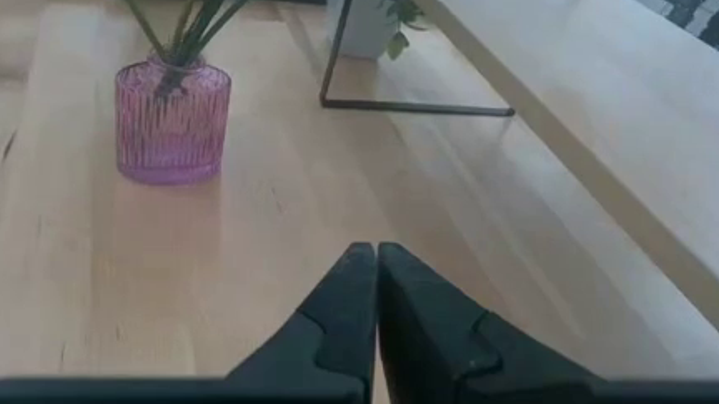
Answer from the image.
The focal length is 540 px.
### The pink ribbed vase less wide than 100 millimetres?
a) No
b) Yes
b) Yes

